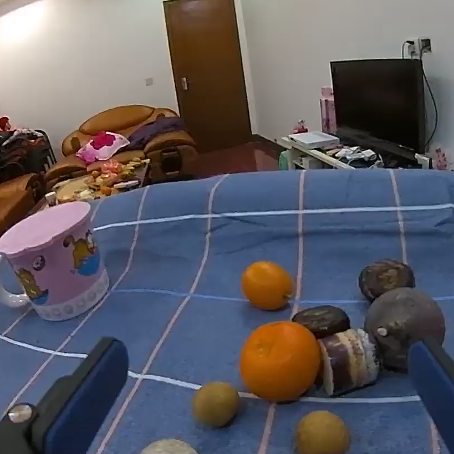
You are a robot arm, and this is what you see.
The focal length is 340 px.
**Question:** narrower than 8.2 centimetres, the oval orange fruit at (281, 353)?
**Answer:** Yes.

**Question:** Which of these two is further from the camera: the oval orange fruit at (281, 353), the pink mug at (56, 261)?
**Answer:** The pink mug.

